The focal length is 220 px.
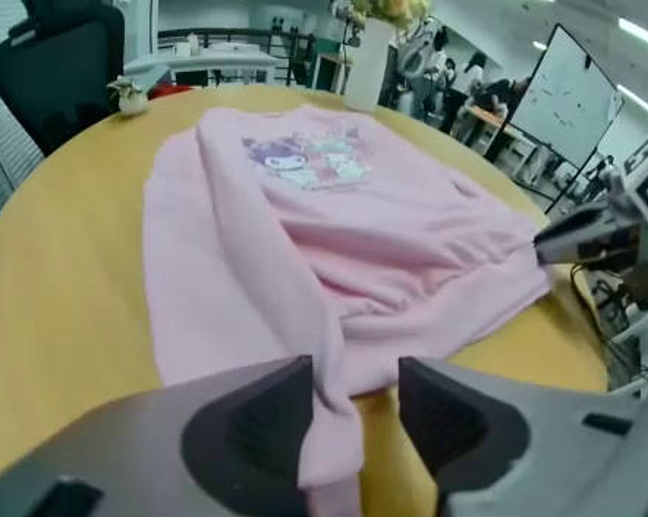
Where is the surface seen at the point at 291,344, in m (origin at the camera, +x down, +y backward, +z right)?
(0.050, -0.125, -0.020)

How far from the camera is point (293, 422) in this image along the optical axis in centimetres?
9.3

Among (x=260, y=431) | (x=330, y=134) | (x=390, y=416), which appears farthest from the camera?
(x=330, y=134)

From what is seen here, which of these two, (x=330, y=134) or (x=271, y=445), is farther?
(x=330, y=134)

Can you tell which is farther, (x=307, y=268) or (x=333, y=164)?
(x=333, y=164)

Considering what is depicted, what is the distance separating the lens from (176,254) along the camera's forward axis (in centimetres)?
15.2

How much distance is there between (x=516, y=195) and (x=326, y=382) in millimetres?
512

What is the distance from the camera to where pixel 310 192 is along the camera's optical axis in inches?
7.17

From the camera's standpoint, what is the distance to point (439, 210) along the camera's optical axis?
0.625 ft

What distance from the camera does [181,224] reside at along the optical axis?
16.2cm

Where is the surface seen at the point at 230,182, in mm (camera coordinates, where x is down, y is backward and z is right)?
(-59, -165, -74)

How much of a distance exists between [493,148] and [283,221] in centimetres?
275.1

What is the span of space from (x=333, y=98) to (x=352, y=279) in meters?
0.643

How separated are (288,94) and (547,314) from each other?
2.355ft

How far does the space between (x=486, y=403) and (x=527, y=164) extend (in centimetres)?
450.6

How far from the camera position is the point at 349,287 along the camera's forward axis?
0.139 m

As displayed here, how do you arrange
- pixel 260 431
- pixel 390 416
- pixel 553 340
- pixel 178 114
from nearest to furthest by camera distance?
pixel 260 431, pixel 390 416, pixel 553 340, pixel 178 114

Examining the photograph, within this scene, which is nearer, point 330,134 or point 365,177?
point 365,177

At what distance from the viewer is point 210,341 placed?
130 millimetres

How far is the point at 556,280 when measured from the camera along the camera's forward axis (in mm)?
193

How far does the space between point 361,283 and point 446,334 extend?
6.8cm

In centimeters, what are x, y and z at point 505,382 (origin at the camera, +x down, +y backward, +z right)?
(4.8, -5.9, 6.5)

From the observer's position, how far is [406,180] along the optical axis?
0.740ft
